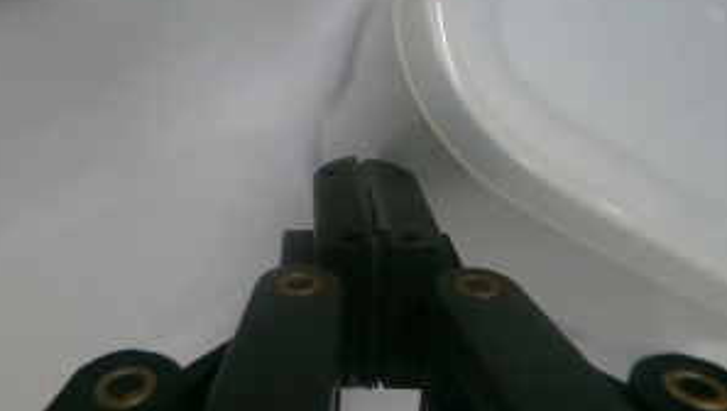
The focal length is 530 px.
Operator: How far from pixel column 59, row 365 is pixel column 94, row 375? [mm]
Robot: 56 mm
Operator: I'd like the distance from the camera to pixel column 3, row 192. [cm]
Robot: 10.8 cm
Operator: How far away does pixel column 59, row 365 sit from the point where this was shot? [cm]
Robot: 10.3 cm
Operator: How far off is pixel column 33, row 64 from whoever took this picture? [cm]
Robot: 11.8 cm
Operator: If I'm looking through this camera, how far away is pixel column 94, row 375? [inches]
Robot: 2.3 in
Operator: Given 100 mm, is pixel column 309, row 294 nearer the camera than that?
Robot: Yes
